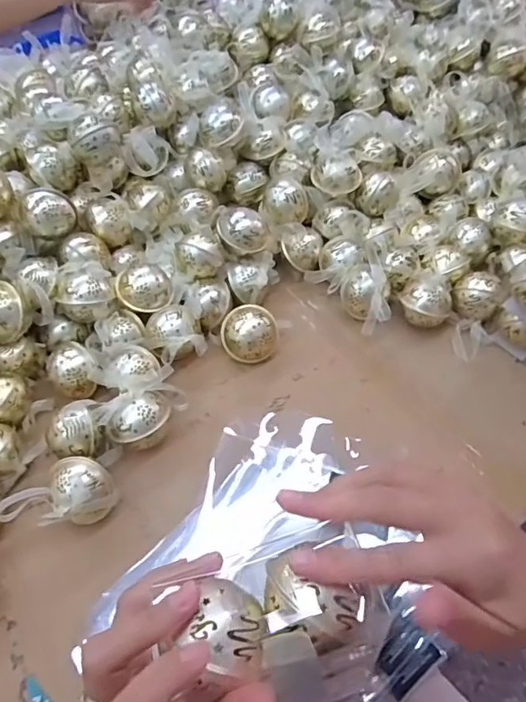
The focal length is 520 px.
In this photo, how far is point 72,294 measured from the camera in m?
0.53

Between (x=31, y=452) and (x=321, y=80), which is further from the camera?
(x=321, y=80)

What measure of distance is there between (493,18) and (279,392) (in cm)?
65.3

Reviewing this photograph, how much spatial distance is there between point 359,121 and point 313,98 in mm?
69

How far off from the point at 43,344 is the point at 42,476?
142 mm

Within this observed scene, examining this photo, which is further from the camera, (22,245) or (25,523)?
(22,245)

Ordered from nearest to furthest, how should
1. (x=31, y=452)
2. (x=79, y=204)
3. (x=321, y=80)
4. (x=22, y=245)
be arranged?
(x=31, y=452) → (x=22, y=245) → (x=79, y=204) → (x=321, y=80)

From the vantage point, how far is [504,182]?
0.66 m

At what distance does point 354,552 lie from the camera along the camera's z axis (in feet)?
0.81

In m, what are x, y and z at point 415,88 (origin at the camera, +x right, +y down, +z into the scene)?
(0.217, -0.373, 0.747)

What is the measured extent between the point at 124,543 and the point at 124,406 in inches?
4.91

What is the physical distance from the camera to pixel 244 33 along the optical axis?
2.413 ft

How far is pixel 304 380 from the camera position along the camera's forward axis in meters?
0.56

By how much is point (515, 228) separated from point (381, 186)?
16.3 cm

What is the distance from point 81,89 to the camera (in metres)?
0.64

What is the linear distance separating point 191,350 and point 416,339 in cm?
24.8

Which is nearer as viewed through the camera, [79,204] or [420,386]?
[420,386]

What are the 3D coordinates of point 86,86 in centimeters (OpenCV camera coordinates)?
(-21.7, -32.4, 64.4)

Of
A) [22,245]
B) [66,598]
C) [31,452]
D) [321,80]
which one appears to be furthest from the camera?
[321,80]

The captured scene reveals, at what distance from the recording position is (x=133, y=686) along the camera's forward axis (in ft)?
0.68

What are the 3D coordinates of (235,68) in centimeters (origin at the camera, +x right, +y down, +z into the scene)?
(-3.8, -38.4, 71.4)

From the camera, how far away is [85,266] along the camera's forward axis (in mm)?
544

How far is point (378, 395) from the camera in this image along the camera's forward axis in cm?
53.6
